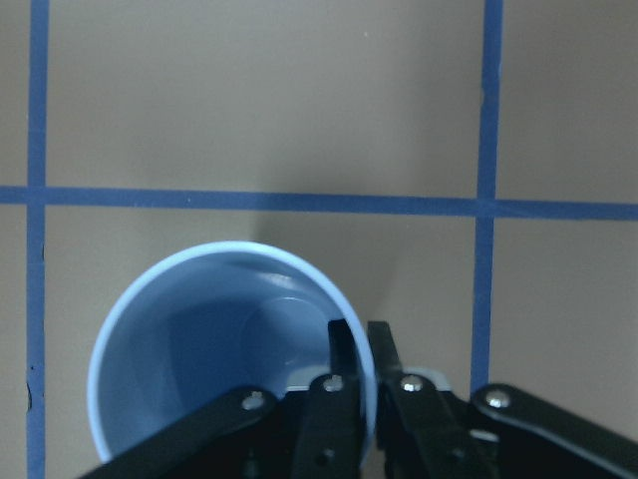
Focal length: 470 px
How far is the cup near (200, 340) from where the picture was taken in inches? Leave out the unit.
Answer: 7.6
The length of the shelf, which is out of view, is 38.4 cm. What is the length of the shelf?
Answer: 38.4 cm
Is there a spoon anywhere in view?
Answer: No, there is no spoon in view.
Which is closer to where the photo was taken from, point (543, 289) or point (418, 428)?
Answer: point (418, 428)
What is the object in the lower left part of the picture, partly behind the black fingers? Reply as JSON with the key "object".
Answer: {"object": "blue cup"}
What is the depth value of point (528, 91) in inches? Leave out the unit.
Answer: 9.6
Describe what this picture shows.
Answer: A black gripper is holding the rim of a light blue cup above a pale surface marked with a grid of blue lines.
